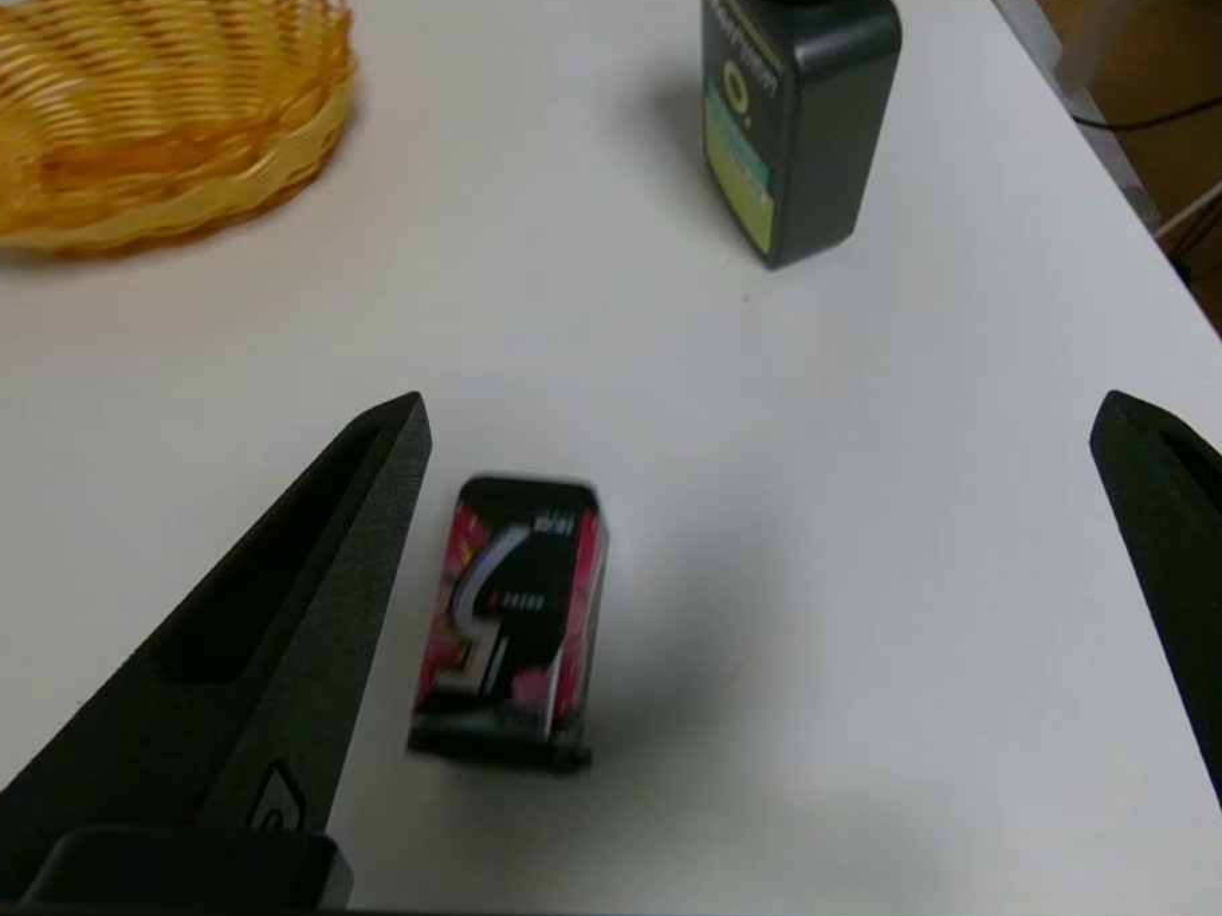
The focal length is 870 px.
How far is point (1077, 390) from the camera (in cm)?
29.8
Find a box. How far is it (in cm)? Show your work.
Location: (511, 621)
Edge pixels: (496, 761), (531, 479)
Size in pixels = sqrt((531 - 496)^2 + (761 - 479)^2) = 284 px
Physical size ≈ 7.5 cm
Distance = focal length * physical size / size in pixels = 870 * 7.5 / 284 = 23.0 cm
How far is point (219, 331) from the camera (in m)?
0.31
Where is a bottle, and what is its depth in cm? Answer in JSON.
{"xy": [794, 118], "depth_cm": 23.7}
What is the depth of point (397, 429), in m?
0.11
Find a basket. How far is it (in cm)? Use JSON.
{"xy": [78, 111], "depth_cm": 32.7}
